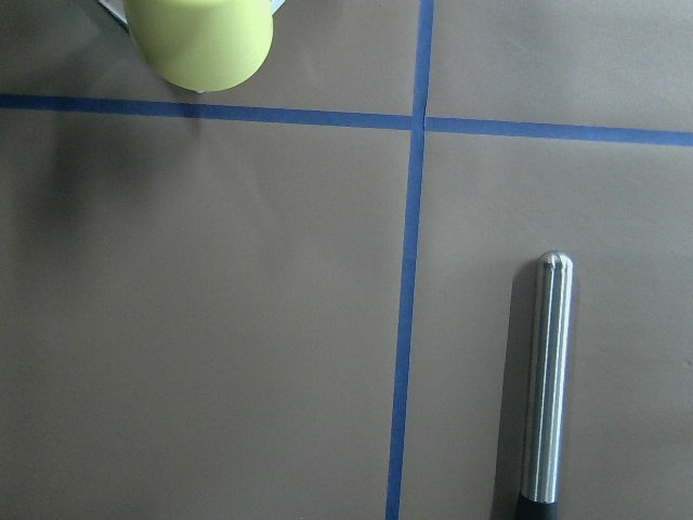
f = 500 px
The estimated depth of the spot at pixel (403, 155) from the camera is 35.1 cm.
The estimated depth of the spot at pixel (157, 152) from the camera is 35.1 cm.
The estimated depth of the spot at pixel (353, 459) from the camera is 36.6 cm.
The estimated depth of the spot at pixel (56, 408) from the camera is 36.3 cm.
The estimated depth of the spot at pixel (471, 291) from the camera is 35.7 cm.
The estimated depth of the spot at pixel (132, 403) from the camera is 36.3 cm.
